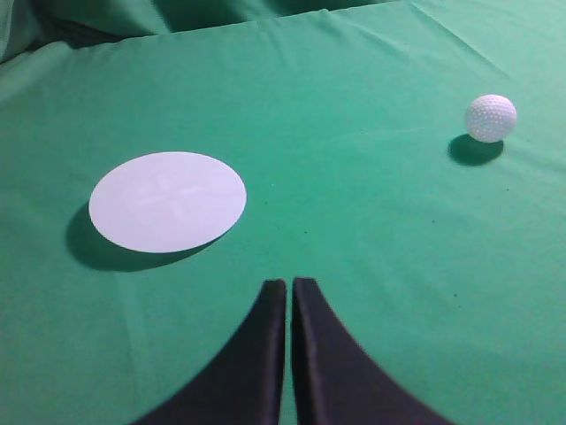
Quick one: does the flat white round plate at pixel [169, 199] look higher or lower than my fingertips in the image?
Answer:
higher
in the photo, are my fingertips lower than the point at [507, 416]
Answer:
no
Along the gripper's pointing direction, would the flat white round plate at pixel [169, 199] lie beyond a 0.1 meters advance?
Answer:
yes
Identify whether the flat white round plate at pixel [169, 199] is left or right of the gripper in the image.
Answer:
left
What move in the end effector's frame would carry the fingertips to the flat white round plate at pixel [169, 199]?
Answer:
left by 0.094 meters, then down by 0.053 meters, then forward by 0.220 meters
